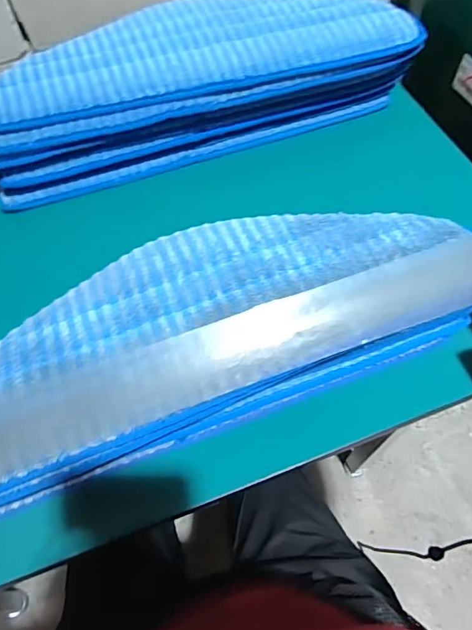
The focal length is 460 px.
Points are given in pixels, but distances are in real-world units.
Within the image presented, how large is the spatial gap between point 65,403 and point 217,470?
157mm

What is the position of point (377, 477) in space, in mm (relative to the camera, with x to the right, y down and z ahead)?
(340, 398, 1091)

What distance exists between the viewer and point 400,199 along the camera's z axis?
701 millimetres

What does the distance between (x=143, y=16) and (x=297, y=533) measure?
0.652 meters

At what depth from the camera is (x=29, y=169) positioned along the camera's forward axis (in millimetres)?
543

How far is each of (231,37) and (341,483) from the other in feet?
3.022

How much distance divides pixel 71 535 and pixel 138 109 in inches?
17.37

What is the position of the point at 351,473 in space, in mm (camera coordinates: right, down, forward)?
(277, 385, 1084)

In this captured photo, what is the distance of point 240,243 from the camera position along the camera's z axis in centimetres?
42.8

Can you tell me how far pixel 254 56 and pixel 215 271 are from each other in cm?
29.0

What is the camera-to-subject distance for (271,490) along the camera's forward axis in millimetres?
615

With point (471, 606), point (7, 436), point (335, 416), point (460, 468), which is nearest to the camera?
point (7, 436)

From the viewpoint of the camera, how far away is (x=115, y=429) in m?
0.343

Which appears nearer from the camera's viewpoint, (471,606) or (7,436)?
(7,436)

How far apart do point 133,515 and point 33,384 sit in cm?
14.0

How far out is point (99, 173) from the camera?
580mm

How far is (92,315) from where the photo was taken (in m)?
0.387

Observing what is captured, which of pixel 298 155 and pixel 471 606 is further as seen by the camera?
pixel 471 606

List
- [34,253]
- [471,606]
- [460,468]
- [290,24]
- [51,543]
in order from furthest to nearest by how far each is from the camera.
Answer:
[460,468], [471,606], [34,253], [290,24], [51,543]

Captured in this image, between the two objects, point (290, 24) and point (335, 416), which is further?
point (290, 24)

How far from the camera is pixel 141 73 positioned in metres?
0.533

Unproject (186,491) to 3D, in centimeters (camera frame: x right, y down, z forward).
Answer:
(-4.4, 15.8, 39.5)

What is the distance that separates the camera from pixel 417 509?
1053mm
